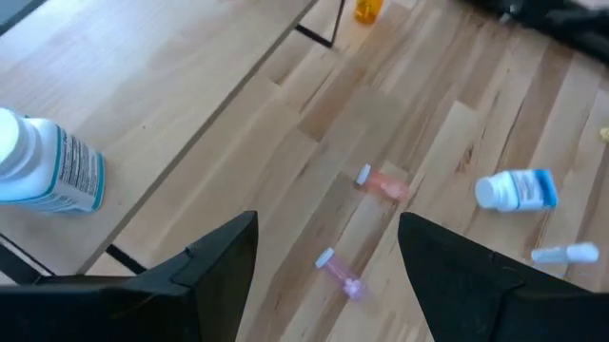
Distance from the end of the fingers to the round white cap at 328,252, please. 27.9 cm.
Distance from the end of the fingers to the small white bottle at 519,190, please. 36.9 cm.
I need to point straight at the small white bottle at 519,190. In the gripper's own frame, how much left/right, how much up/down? 25.2 cm right; 9.3 cm down.
